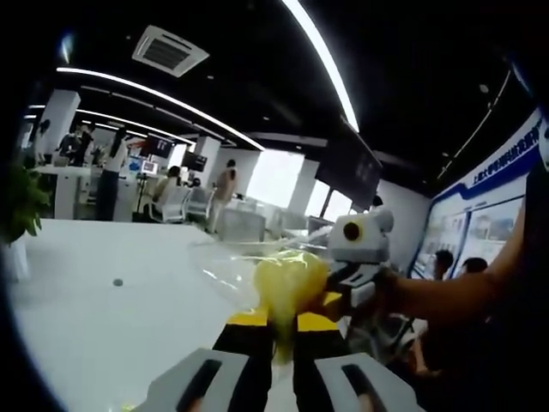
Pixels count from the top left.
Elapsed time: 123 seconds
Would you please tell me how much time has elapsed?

123 seconds

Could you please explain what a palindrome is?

A palindrome is a word or phrase that reads the same forwards and backwards, such as "level".

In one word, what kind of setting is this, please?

Office

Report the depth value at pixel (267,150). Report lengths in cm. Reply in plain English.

Seen from the camera, pixel (267,150) lies at a depth of 497 cm.

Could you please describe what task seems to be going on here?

A gripper seems to be handling a soft yellow item in clear plastic above a white table.

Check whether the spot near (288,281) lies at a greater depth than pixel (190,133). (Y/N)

N.

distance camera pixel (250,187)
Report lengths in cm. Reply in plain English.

Pixel (250,187) has a depth from the camera of 511 cm.

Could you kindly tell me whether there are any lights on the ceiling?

Yes, there are.

